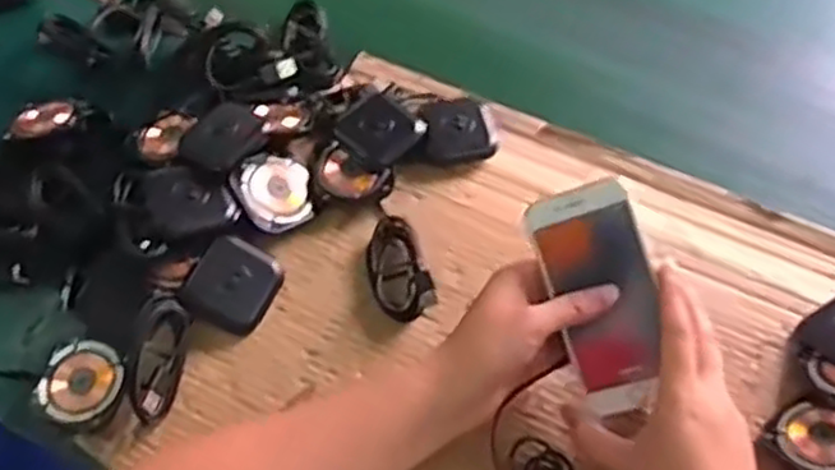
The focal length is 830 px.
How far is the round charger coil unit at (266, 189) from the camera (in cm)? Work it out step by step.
Edges: (228, 182), (309, 182)
True span ≈ 5.9 cm
Span in the image = 309 - 228 = 81 px
Depth = focal length · true span / span in the image = 830 · 5.9 / 81 = 60.5 cm
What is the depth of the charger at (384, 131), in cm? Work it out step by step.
Edges: (350, 156), (404, 106)
True span ≈ 5.6 cm
Span in the image = √((404 - 350)² + (156 - 106)²) = 74 px
Depth = focal length · true span / span in the image = 830 · 5.6 / 74 = 62.8 cm
